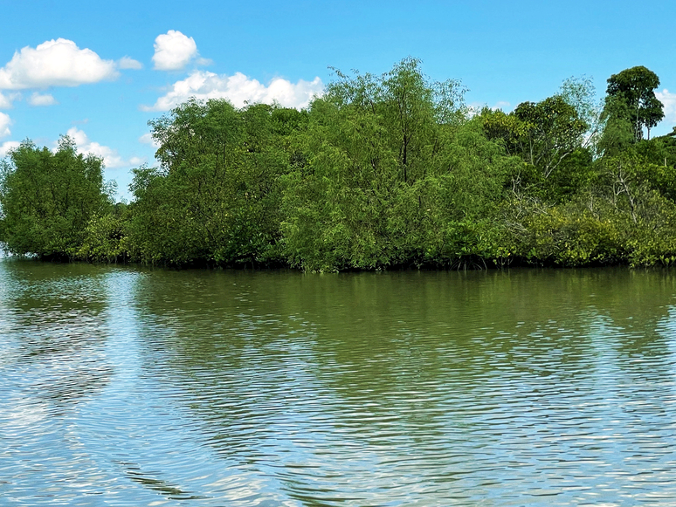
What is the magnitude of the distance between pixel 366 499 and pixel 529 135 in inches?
2658

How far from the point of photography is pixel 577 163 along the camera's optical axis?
57.2 m

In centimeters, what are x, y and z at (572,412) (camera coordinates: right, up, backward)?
(364, -247, -1293)

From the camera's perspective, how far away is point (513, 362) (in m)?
17.3

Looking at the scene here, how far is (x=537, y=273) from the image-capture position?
4316 centimetres

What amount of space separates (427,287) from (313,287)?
5721mm

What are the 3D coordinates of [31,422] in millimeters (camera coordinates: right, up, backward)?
(-5071, -2804, -13871)

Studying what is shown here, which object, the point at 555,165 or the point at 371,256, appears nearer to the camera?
the point at 371,256

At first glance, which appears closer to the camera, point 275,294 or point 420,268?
point 275,294

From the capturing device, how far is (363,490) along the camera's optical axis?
32.0 feet

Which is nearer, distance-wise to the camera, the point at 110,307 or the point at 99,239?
the point at 110,307

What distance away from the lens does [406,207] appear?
149ft

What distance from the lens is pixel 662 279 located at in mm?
36938

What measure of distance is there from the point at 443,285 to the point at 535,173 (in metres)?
20.1

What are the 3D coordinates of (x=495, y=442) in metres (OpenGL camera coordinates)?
(2.15, -2.58, -11.35)

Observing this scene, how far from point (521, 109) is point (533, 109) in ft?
3.75

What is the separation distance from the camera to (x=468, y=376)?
15.9 m

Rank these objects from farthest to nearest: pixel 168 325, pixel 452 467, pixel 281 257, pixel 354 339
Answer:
pixel 281 257
pixel 168 325
pixel 354 339
pixel 452 467

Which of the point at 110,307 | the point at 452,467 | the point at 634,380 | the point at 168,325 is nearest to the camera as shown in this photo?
the point at 452,467

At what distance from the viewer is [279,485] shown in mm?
10097

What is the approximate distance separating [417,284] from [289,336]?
55.7 ft

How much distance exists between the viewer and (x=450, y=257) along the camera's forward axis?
4792 centimetres

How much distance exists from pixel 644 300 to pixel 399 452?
1996cm
